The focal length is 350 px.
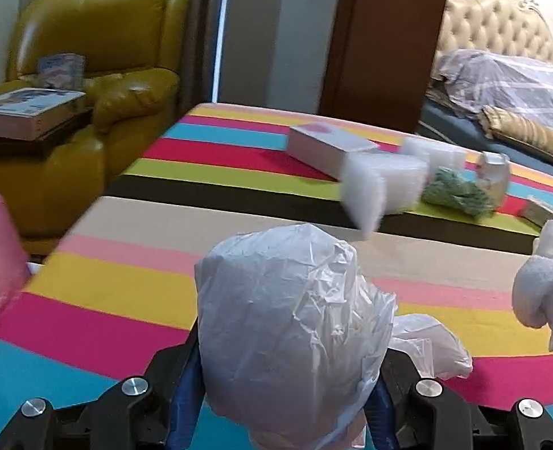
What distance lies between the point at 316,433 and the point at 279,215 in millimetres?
231

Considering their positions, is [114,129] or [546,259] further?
[114,129]

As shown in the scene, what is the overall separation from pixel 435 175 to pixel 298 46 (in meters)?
0.903

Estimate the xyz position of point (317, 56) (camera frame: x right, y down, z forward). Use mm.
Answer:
(108, -458, 872)

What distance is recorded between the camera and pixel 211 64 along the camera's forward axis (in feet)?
5.297

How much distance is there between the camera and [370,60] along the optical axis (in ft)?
2.461

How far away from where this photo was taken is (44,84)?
1062mm

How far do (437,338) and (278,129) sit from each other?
1.385 ft

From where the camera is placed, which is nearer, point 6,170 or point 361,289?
point 361,289

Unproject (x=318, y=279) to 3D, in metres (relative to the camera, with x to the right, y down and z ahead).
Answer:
(0.011, 0.014, 0.091)

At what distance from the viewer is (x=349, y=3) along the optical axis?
675mm

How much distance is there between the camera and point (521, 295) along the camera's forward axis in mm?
157

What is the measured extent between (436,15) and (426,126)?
1.086 meters

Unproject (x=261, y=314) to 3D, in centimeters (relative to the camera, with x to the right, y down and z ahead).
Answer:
(-0.4, 2.3, 8.9)

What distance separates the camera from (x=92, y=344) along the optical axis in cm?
17.4

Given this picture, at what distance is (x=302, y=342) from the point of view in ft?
0.278

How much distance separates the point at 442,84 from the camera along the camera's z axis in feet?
5.513

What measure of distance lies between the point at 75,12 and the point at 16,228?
0.972 meters

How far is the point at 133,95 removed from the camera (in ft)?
2.870

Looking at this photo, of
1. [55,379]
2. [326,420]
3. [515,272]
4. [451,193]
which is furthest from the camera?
[451,193]

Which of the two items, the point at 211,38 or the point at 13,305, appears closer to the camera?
the point at 13,305

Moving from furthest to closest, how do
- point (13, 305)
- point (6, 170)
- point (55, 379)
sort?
point (6, 170) > point (13, 305) > point (55, 379)
